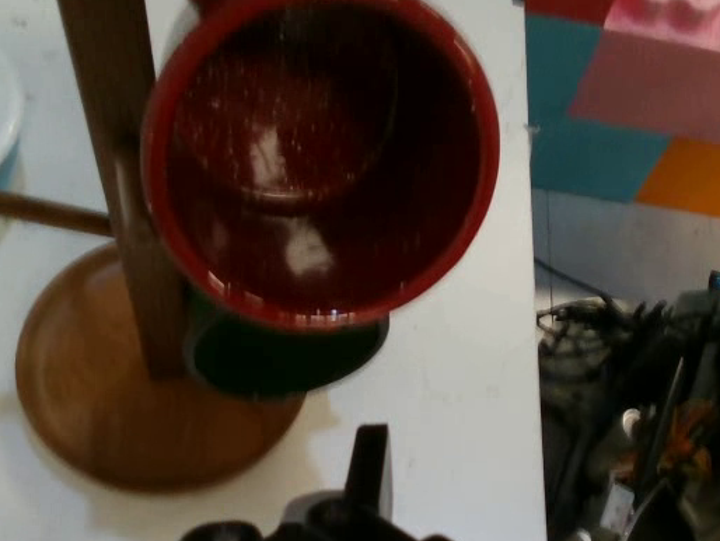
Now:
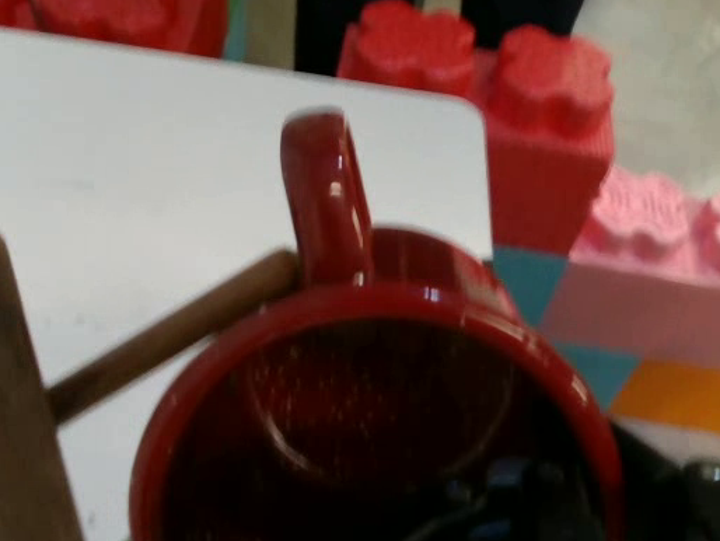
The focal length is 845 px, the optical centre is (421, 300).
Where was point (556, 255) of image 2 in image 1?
[591, 24]
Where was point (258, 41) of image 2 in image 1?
out of view
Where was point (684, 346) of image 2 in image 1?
[714, 124]
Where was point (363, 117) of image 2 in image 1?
out of view
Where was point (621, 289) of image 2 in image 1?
[654, 61]
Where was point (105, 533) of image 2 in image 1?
hidden
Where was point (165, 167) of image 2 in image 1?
out of view
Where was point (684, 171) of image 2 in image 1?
out of view
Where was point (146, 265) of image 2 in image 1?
out of view
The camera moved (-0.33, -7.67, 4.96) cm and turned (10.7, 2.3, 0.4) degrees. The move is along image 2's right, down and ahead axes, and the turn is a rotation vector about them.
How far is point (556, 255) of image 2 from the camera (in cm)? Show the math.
Same point in image 1: (591, 24)
Lens distortion: small
Corrected for the turn = (591, 24) rotated by (-10.7, -2.3, -0.4) degrees = (548, 191)
Disparity in y = 191 - 255 = -64 px
Pixels from centre = 191 - 300 = -109 px
Depth = (focal length × move down - pixels from centre × move ahead) / disparity = (845 × (-7.67) - (-109) × 4.96) / (-64) = (-6481.15 - (-540.64)) / (-64) = -5940.51 / (-64) = 92.8 cm
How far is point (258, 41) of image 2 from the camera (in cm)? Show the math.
Same point in image 1: out of view, so can't triangulate
Estimated depth ≈ 154.9 cm
